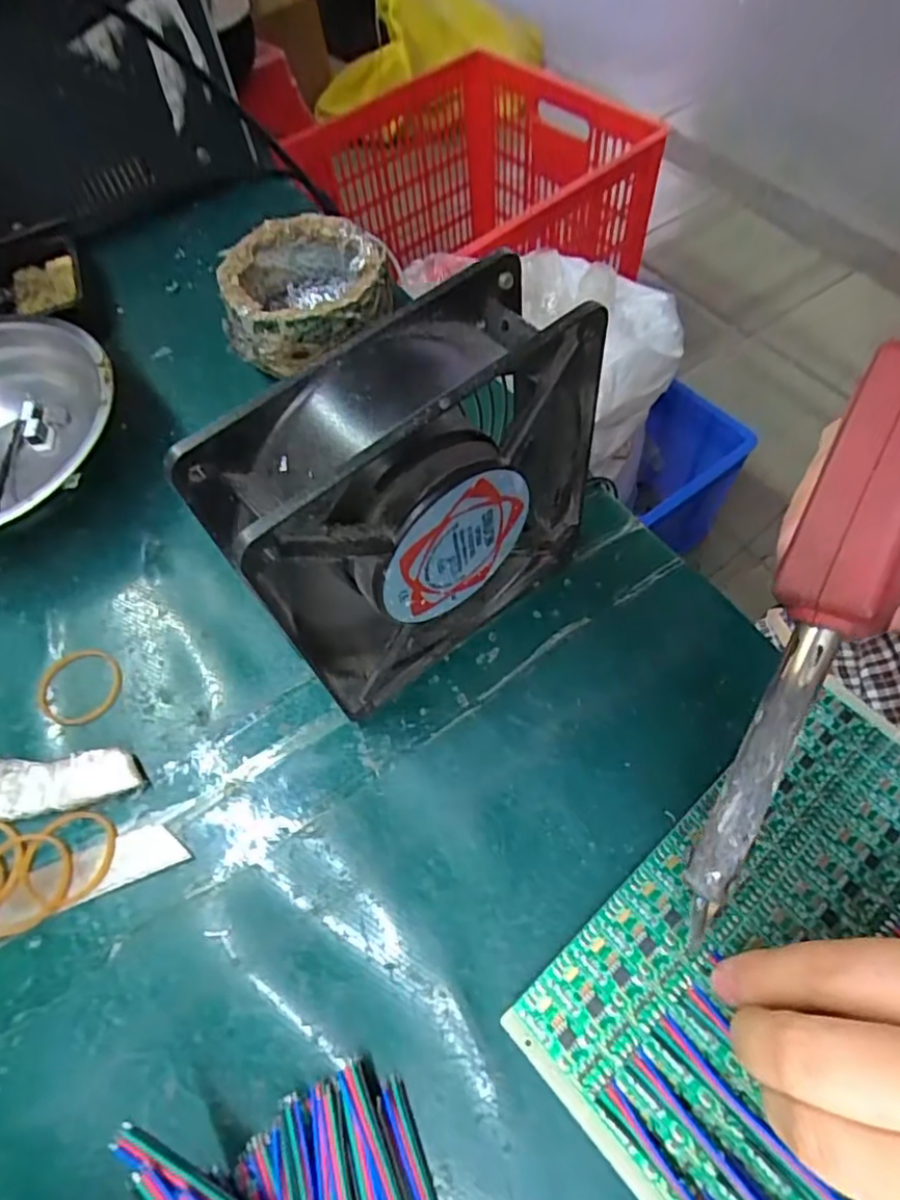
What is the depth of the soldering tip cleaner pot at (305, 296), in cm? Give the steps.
Edges: (232, 347), (384, 245)
Physical size: about 9.6 cm
Size in the image = sqrt((384 - 232)^2 + (347 - 245)^2) = 183 px
Focal length: about 630 px
Distance = focal length * physical size / size in the image = 630 * 9.6 / 183 = 33.0 cm
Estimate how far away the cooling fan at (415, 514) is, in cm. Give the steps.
Edges: (244, 580), (604, 308)
Physical size: about 15.1 cm
Size in the image = sqrt((604 - 244)^2 + (580 - 308)^2) = 451 px
Distance = focal length * physical size / size in the image = 630 * 15.1 / 451 = 21.1 cm
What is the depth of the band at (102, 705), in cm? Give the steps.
Edges: (38, 688), (122, 687)
Physical size: about 3.4 cm
Size in the image = sqrt((122 - 38)^2 + (688 - 687)^2) = 84 px
Distance = focal length * physical size / size in the image = 630 * 3.4 / 84 = 25.5 cm
